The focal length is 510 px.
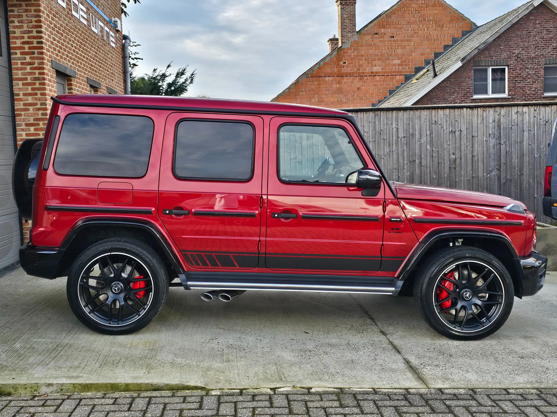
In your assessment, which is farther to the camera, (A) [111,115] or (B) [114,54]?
(B) [114,54]

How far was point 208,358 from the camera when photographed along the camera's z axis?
4039mm

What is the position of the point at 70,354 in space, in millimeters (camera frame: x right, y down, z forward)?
(-1647, 1162, 4020)

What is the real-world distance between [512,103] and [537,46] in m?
13.2

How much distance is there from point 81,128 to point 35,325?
1.87 meters

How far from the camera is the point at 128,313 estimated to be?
15.0 ft

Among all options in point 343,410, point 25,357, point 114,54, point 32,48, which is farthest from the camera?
point 114,54

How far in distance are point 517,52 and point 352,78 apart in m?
7.43

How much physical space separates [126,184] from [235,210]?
0.96 m

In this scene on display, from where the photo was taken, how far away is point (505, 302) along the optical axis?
4.45m

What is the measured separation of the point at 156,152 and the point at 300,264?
1.60 meters

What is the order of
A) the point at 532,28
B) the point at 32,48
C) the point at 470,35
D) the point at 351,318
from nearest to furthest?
the point at 351,318 < the point at 32,48 < the point at 532,28 < the point at 470,35

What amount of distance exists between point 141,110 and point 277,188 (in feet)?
4.49

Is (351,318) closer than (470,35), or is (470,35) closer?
(351,318)

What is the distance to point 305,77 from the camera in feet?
80.1

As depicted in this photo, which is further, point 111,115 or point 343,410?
point 111,115

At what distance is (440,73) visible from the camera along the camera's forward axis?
19266 mm

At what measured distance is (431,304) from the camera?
14.5 ft

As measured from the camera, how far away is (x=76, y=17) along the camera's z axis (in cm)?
945

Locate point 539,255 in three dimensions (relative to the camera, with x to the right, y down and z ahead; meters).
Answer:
(2.42, 0.43, 4.70)

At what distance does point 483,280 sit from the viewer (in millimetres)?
4520

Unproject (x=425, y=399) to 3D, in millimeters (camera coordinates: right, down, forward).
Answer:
(995, 1293, 3426)

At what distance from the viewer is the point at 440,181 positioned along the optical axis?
368 inches
